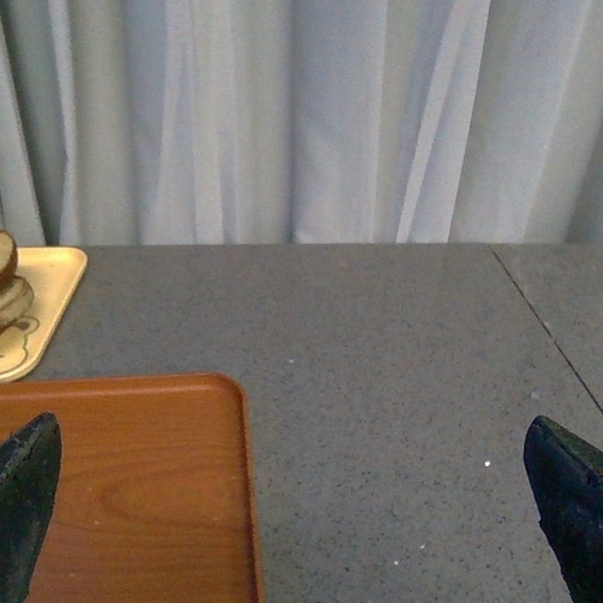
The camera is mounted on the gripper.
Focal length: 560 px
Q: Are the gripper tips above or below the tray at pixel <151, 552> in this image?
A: In the image, the gripper tips are above the tray at pixel <151, 552>.
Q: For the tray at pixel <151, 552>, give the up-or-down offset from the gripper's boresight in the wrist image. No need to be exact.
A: I'd say 23 centimetres down.
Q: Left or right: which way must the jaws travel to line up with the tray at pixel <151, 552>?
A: That's left.
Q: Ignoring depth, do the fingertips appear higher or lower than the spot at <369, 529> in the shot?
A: In the shot, the fingertips appear higher than the spot at <369, 529>.
